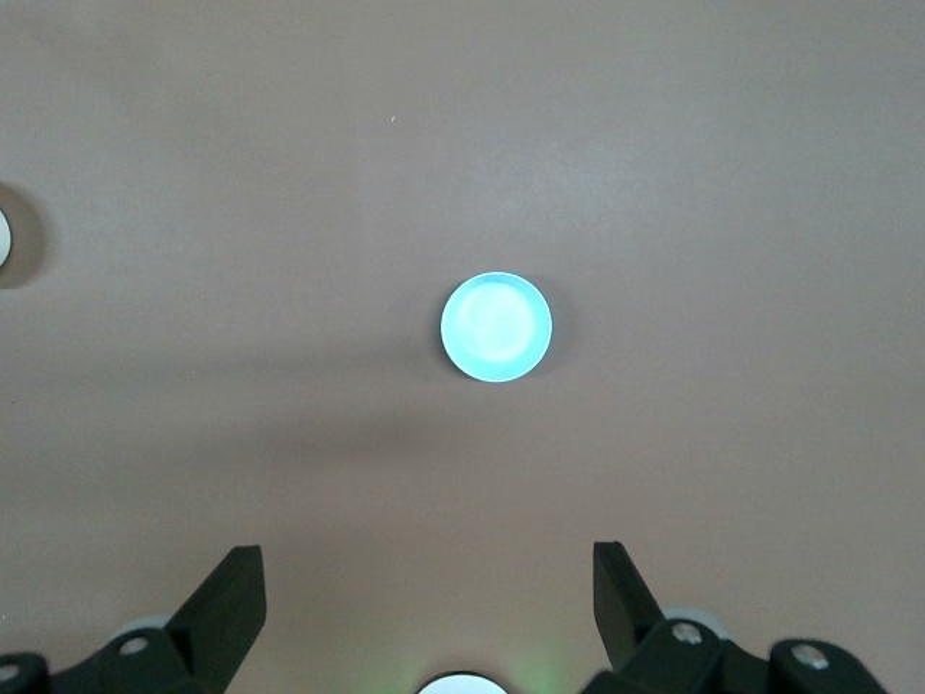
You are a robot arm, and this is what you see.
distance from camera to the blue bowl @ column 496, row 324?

Measured from the camera, the blue bowl @ column 496, row 324 is 63cm away.

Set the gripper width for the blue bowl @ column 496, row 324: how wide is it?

The width across the blue bowl @ column 496, row 324 works out to 12cm.

